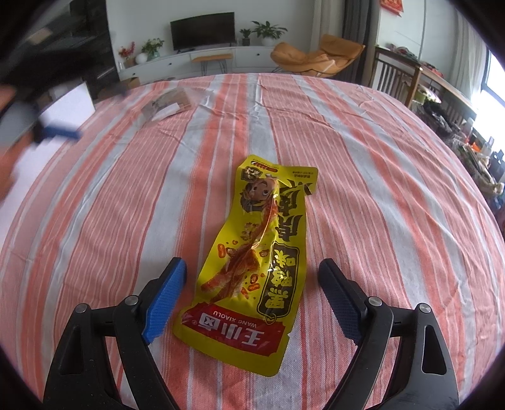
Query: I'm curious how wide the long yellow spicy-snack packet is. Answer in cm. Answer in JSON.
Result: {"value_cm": 5.9}
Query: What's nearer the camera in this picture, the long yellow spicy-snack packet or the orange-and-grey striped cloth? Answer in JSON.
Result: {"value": "long yellow spicy-snack packet"}
